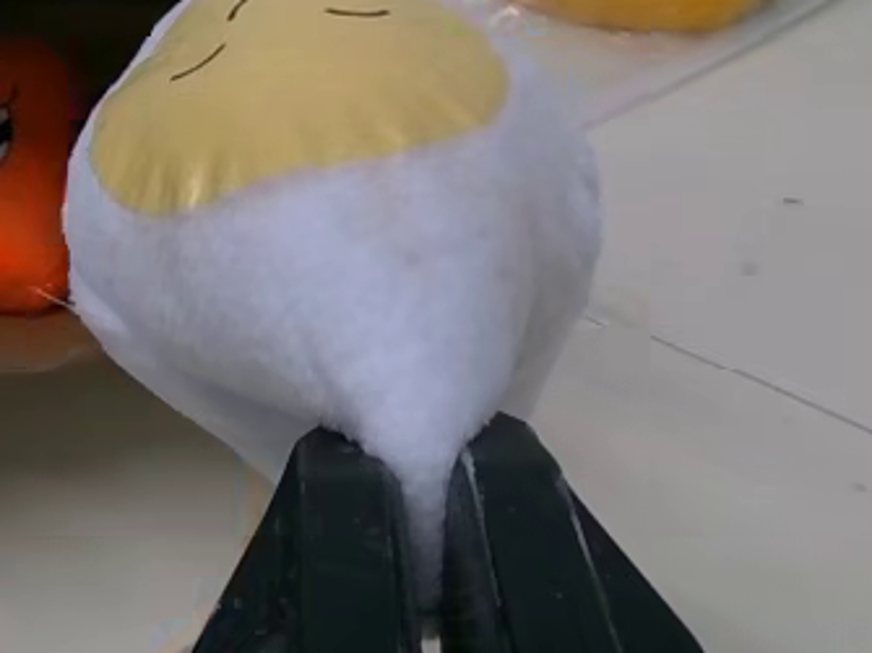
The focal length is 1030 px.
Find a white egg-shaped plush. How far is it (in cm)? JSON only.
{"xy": [331, 217], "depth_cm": 9.6}
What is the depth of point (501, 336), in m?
0.093
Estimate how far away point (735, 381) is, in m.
0.326
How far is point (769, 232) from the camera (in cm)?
37.3
